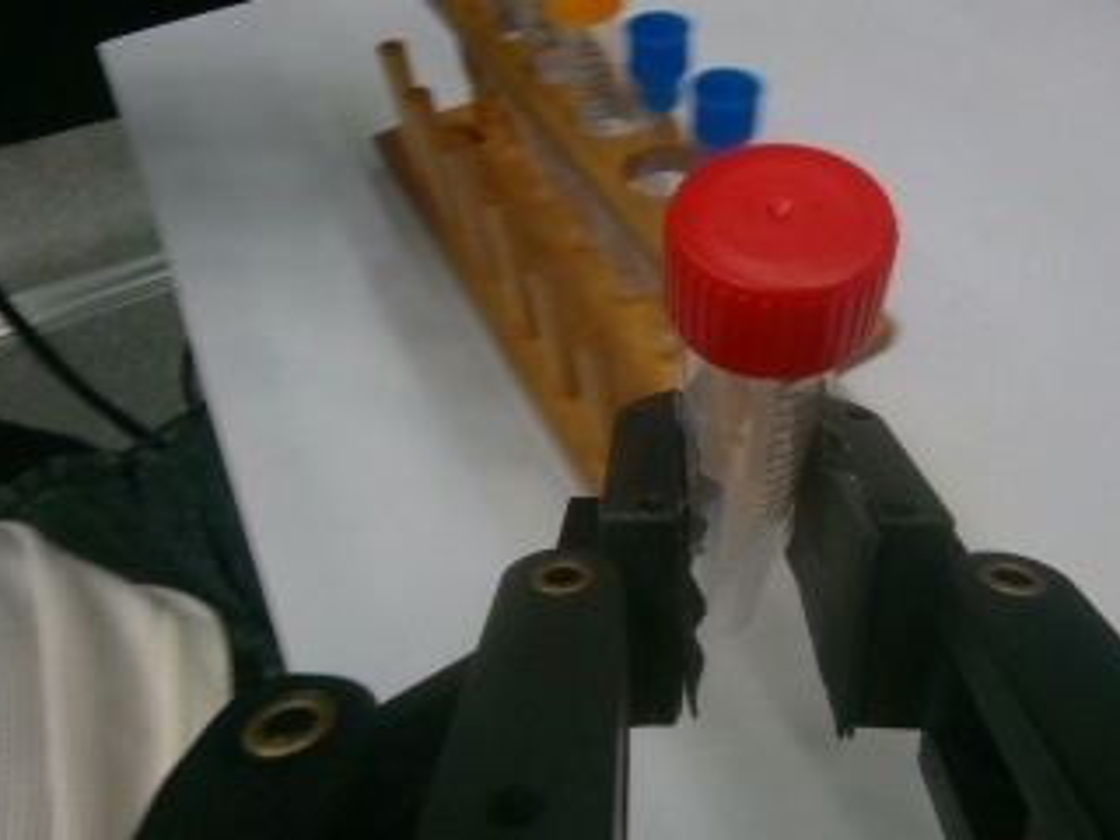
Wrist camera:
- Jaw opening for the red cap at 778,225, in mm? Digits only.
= 16
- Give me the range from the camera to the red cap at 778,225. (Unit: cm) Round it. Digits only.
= 6
